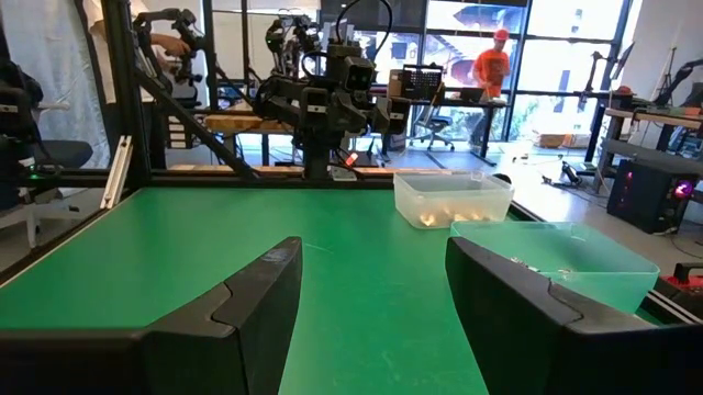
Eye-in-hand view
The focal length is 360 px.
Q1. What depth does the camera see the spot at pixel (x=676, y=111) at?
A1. 2879 millimeters

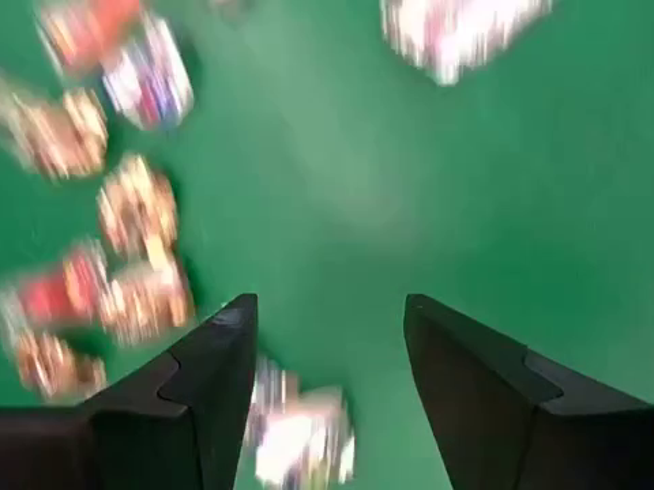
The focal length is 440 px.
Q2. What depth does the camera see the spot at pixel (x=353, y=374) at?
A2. 176 millimeters

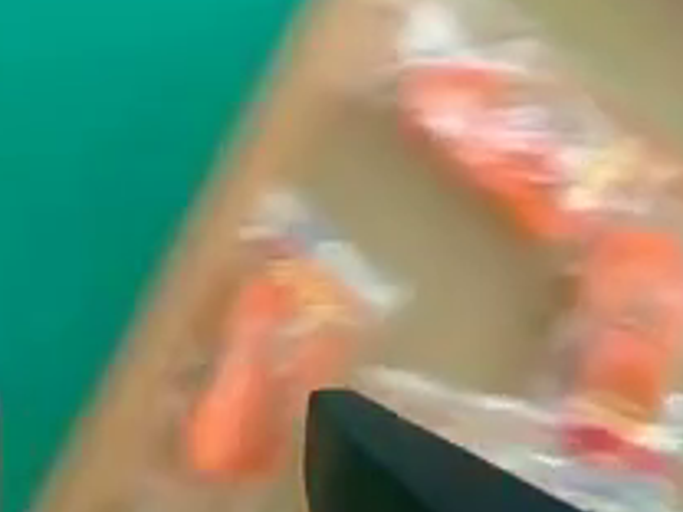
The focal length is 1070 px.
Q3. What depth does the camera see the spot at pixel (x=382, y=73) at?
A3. 232 millimeters

